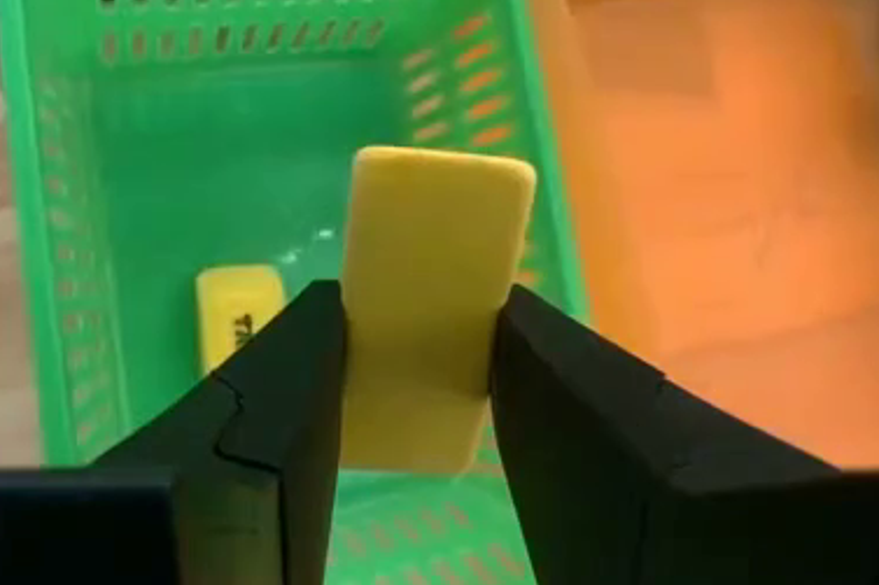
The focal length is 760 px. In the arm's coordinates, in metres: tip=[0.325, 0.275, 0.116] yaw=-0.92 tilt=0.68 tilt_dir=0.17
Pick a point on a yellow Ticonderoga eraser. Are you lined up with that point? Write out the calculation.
Yellow Ticonderoga eraser: at (439, 201)
Where the gripper would land if it went straight down: (415, 316)
Error right in the image ≈ -0.007 m (as if seen from straight overhead; perspective puts the point's pixel right of the landing spot)
Error up in the image ≈ 0.012 m
Image right, in the arm's axes = (cos(yaw), sin(yaw)) = (cos(-0.92), sin(-0.92)) = (0.606, -0.796)
Image up, in the arm's axes = (-sin(yaw), cos(yaw)) = (0.796, 0.606)
Move = error right × image right + error up × image up = -0.007 × (0.606, -0.796) + 0.012 × (0.796, 0.606) = (0.005, 0.013) m
New position = tip + move = (0.325, 0.275) + (0.005, 0.013) = (0.330, 0.288) m
Distance to move = √(0.005² + 0.013²) = 0.014 m
Lined up (within 0.02 m)? 0.014 < 0.02, so yes
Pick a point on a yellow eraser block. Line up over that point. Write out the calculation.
Yellow eraser block: at (241, 294)
Where the gripper would land if it went straight down: (415, 316)
Error right in the image ≈ -0.007 m
Error up in the image ≈ 0.011 m
Image right, in the arm's axes = (cos(yaw), sin(yaw)) = (cos(-0.92), sin(-0.92)) = (0.606, -0.796)
Image up, in the arm's axes = (-sin(yaw), cos(yaw)) = (0.796, 0.606)
Move = error right × image right + error up × image up = -0.007 × (0.606, -0.796) + 0.011 × (0.796, 0.606) = (0.005, 0.012) m
New position = tip + move = (0.325, 0.275) + (0.005, 0.012) = (0.330, 0.287) m
Distance to move = √(0.005² + 0.012²) = 0.013 m
Lined up before moving (within 0.02 m)? 0.013 < 0.02, so yes
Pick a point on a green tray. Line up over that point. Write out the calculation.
Green tray: at (231, 47)
Where the gripper would land if it went straight down: (415, 316)
Error right in the image ≈ -0.013 m
Error up in the image ≈ 0.075 m
Image right, in the arm's axes = (cos(yaw), sin(yaw)) = (cos(-0.92), sin(-0.92)) = (0.606, -0.796)
Image up, in the arm's axes = (-sin(yaw), cos(yaw)) = (0.796, 0.606)
Move = error right × image right + error up × image up = -0.013 × (0.606, -0.796) + 0.075 × (0.796, 0.606) = (0.052, 0.056) m
New position = tip + move = (0.325, 0.275) + (0.052, 0.056) = (0.377, 0.331) m
Distance to move = √(0.052² + 0.056²) = 0.076 m
Lined up before moving (within 0.02 m)? 0.076 ≥ 0.02, so no
